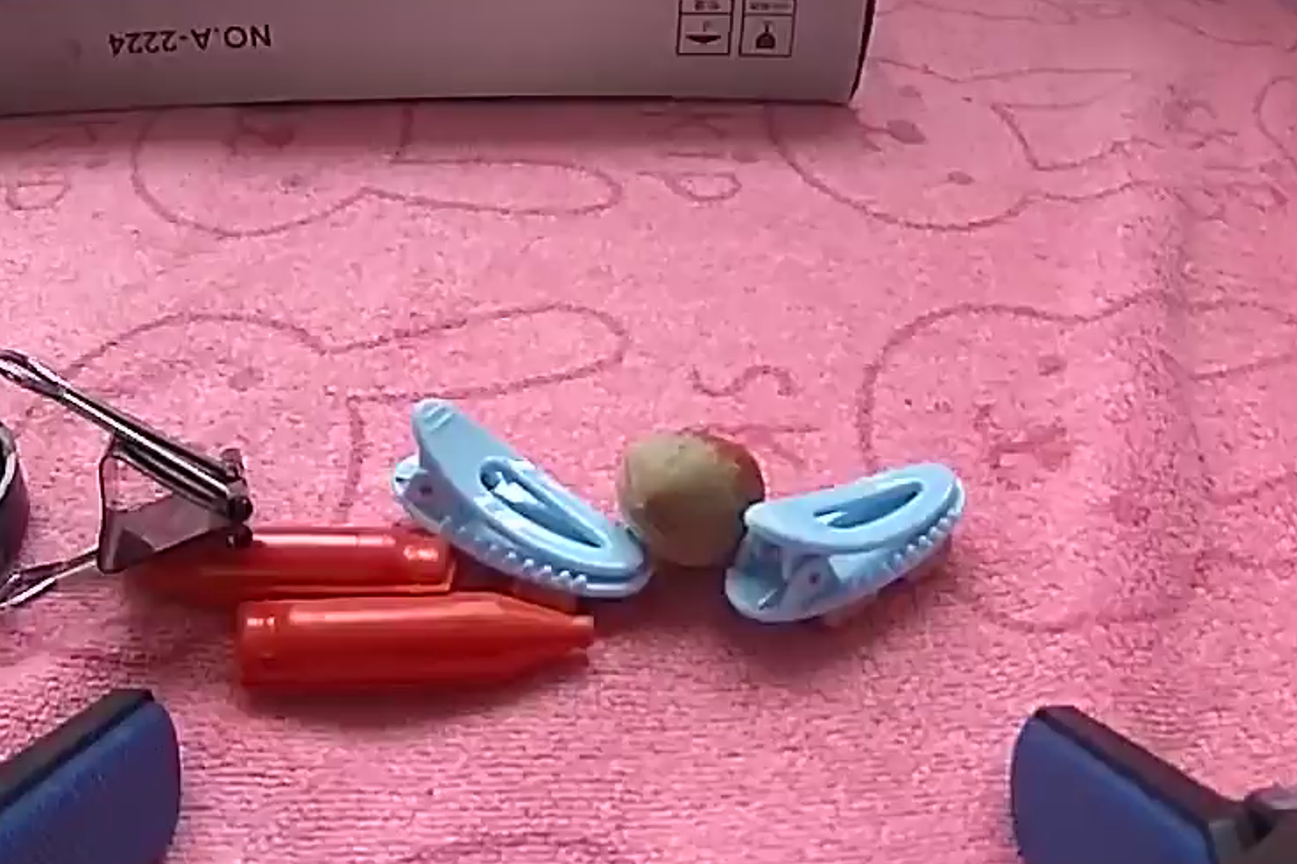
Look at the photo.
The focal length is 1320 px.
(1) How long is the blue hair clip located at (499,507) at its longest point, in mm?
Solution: 34 mm
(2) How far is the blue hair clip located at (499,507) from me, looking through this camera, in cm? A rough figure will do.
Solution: 18 cm
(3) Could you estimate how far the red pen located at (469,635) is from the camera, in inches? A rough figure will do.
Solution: 7 in
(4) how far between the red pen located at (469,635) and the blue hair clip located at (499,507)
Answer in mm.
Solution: 19 mm
